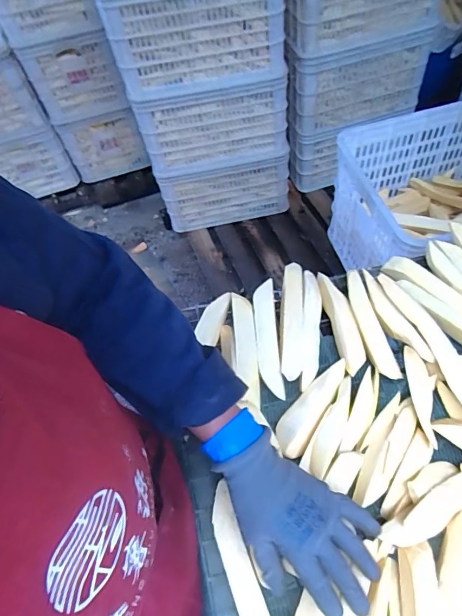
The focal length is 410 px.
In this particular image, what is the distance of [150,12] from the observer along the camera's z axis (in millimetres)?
1191

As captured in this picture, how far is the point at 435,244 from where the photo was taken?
2.034ft

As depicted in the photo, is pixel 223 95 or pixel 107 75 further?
pixel 107 75

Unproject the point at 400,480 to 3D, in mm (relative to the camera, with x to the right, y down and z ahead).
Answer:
(198, 201, 452)

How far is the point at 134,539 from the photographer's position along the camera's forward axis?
225 millimetres

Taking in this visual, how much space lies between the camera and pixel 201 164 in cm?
154.9

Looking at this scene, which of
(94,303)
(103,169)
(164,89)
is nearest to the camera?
(94,303)

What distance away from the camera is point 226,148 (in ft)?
4.979

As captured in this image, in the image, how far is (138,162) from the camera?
6.387 ft

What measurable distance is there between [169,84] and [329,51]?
20.86 inches

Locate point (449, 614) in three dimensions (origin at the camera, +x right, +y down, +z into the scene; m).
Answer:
(0.218, 0.305, 0.374)

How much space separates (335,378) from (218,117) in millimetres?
1175

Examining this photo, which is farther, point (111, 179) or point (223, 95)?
point (111, 179)

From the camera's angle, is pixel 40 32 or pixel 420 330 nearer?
pixel 420 330

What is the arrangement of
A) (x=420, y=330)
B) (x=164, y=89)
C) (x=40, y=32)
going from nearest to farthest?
(x=420, y=330) < (x=164, y=89) < (x=40, y=32)

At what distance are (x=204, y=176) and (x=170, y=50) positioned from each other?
426 millimetres

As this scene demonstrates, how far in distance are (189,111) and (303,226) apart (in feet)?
2.038

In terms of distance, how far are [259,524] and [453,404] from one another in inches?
11.78

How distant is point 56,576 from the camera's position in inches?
6.72

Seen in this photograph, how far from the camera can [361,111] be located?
155.0cm

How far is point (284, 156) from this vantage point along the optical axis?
62.18 inches

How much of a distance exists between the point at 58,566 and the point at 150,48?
4.520 ft

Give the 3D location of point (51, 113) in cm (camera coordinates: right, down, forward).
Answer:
(-69.5, -75.6, 172.4)
